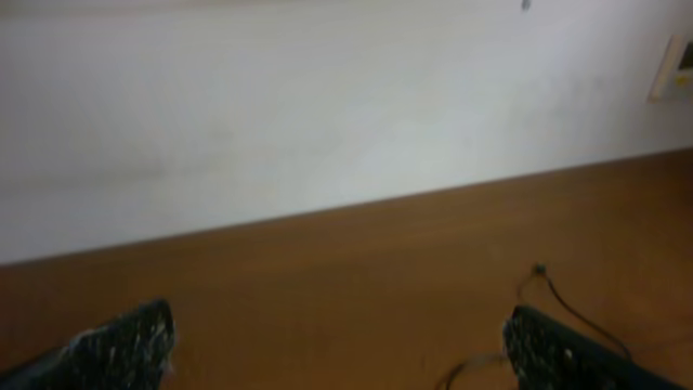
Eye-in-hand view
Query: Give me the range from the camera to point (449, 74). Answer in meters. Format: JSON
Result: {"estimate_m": 0.608}
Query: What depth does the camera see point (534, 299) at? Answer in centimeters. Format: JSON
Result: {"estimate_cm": 45.9}
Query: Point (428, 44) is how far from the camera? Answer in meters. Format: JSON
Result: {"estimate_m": 0.575}
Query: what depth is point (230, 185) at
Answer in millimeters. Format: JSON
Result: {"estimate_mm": 611}
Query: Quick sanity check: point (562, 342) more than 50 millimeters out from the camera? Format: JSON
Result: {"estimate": true}
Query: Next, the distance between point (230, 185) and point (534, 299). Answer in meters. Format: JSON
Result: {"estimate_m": 0.499}
